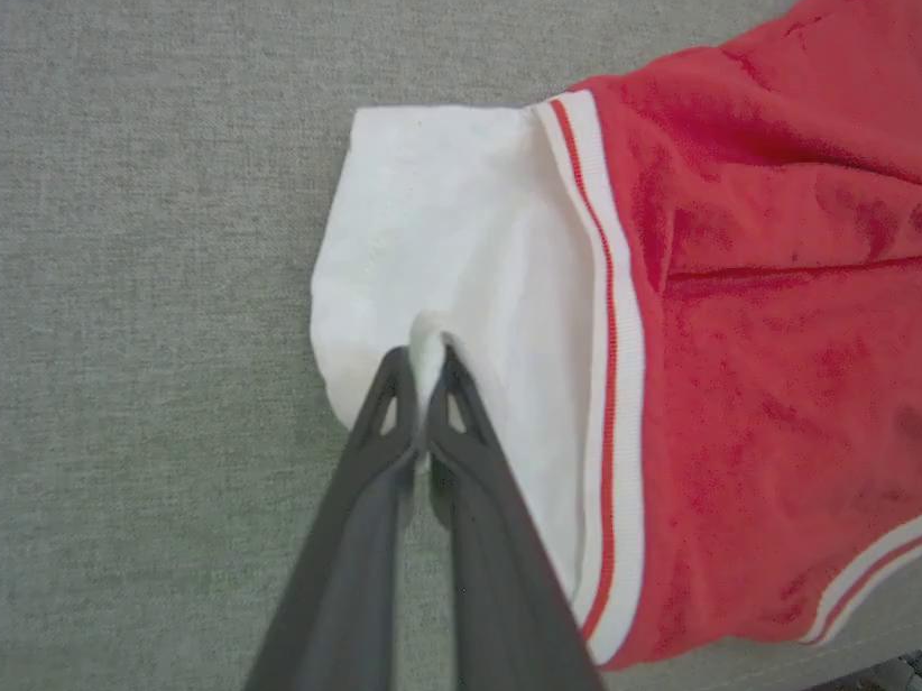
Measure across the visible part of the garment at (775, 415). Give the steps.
Actual span ≈ 20.2 cm
Opposite edges: (660, 60), (843, 623)
Span in pixels = √((843 - 660)² + (623 - 60)²) = 592 px
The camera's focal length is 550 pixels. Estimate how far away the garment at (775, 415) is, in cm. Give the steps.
Distance = focal length · actual span / span in pixels = 550 · 20.2 / 592 = 18.8 cm
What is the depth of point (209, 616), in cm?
13.6
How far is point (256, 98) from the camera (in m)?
0.152
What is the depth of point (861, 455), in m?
0.184
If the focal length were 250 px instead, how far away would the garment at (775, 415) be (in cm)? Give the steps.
Distance = focal length · actual span / span in pixels = 250 · 20.2 / 592 = 8.5 cm
